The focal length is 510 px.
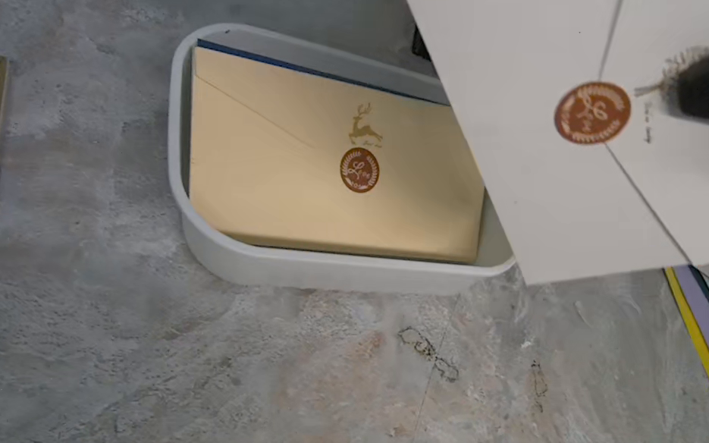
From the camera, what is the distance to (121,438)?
0.29m

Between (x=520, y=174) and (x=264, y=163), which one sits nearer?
(x=520, y=174)

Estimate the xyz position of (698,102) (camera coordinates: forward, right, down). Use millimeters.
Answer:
(185, 133, -43)

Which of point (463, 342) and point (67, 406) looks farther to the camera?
point (463, 342)

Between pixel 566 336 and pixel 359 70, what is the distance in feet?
0.89

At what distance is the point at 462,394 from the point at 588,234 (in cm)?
17.4

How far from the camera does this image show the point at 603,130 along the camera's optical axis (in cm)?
21.2

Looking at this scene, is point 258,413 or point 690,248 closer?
point 690,248

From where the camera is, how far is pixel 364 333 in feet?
1.19

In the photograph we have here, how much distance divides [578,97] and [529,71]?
23 mm

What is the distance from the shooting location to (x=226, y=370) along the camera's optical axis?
1.056 ft

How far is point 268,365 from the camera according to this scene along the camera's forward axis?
33.1 cm

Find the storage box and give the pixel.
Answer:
(181, 151)

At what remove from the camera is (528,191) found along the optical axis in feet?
0.79

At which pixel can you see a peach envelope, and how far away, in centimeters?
[289, 171], 35.9 centimeters

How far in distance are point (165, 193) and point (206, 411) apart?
0.14 metres

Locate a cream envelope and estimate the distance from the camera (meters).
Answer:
(548, 31), 0.193 meters

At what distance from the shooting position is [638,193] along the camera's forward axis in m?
0.22

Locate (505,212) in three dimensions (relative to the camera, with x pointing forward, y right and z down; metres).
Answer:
(0.250, 0.076, -0.004)

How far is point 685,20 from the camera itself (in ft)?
0.57
